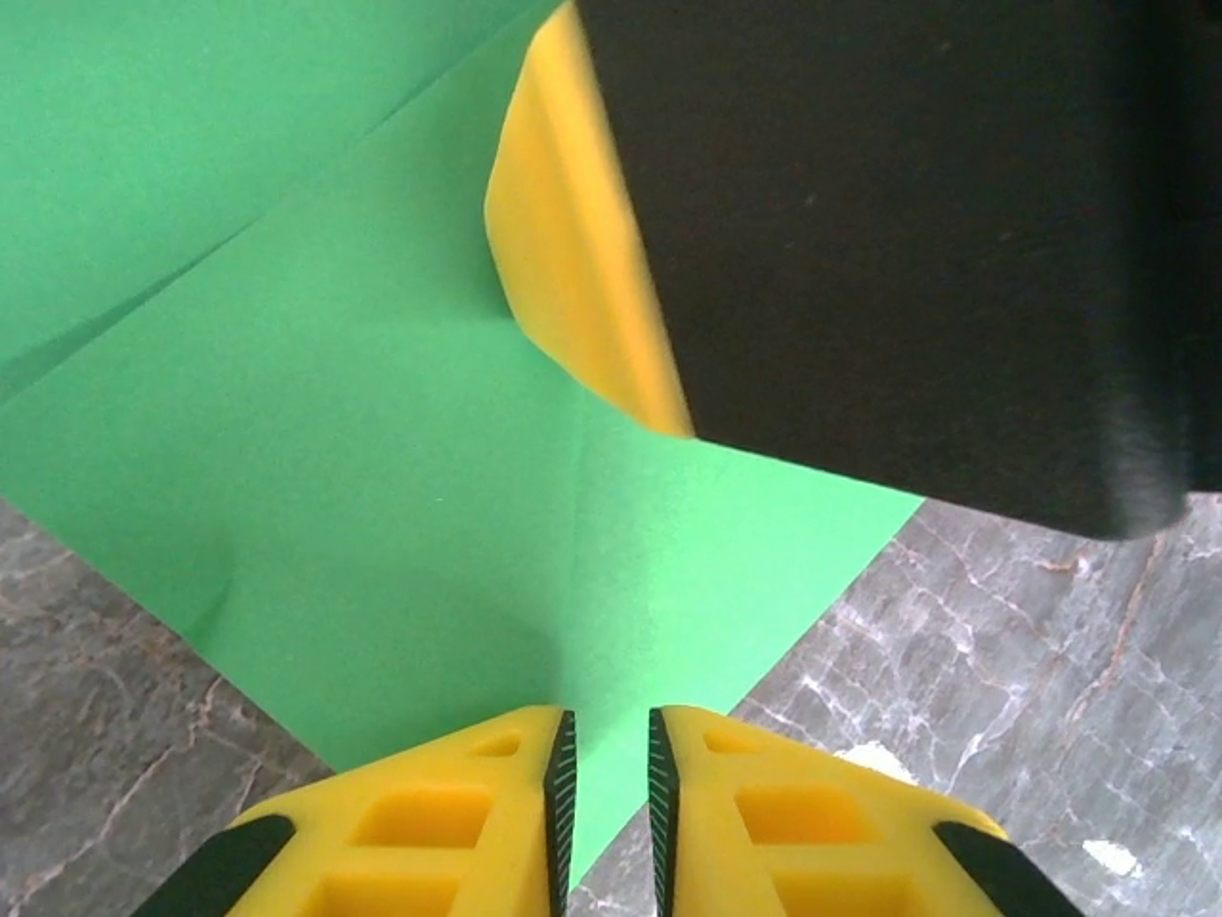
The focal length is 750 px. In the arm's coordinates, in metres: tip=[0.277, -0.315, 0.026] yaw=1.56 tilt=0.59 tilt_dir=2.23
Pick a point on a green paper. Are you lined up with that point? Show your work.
Green paper: at (316, 449)
Spot straight below the gripper: (571, 703)
Offset right in the image: about -0.032 m
Offset up in the image: about 0.037 m
Image right, in the arm's axes = (cos(yaw), sin(yaw)) = (cos(1.56), sin(1.56)) = (0.011, 1.000)
Image up, in the arm's axes = (-sin(yaw), cos(yaw)) = (-1.000, 0.011)
Move = offset right * image right + offset up * image up = -0.032 * (0.011, 1.000) + 0.037 * (-1.000, 0.011) = (-0.037, -0.032) m
Target = tip + move = (0.277, -0.315) + (-0.037, -0.032) = (0.240, -0.347) m
Length of the move = sqrt((-0.037)^2 + (-0.032)^2) = 0.049 m
Lined up (within 0.02 m)? 0.049 >= 0.02, so no
